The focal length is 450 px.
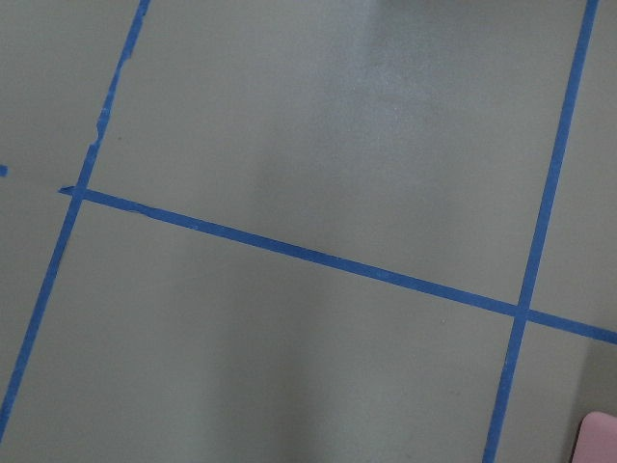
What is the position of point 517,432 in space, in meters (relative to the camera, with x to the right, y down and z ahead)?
(0.171, 0.167, 0.366)

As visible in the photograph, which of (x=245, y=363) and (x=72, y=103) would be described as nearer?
(x=245, y=363)

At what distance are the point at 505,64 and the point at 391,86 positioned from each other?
0.10m

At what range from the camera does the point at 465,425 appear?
14.48 inches

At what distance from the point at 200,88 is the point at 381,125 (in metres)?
0.17

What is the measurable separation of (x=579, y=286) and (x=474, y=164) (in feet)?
0.45

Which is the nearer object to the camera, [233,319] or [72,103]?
[233,319]

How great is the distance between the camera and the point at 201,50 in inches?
16.27

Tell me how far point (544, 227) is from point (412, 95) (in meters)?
0.16

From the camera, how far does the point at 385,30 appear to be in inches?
16.12

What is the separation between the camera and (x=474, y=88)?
40.0 centimetres

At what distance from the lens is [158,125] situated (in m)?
0.41

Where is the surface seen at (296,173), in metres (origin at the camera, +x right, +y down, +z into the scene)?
(-0.012, -0.051, 0.397)

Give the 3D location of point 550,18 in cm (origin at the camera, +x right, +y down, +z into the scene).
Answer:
(22.0, -19.3, 40.5)

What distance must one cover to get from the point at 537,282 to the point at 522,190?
3.14 inches

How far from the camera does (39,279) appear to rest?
1.291ft

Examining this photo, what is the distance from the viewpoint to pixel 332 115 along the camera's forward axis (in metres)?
0.40

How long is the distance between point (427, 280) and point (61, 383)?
32.7 cm

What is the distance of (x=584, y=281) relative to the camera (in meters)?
0.38

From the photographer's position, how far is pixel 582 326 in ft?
1.23
